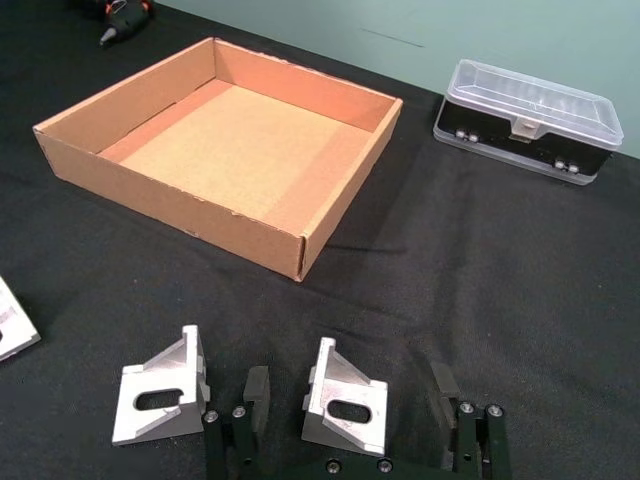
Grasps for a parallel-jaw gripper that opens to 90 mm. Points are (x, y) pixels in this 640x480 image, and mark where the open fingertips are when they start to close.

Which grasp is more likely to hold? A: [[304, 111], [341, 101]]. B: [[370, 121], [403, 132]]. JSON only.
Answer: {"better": "A", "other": "finger_hits_object"}

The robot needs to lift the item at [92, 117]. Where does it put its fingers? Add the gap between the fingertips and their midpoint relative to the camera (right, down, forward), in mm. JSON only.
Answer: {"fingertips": [[324, 180], [382, 197]], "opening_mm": 47, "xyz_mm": [26, -40, 304]}

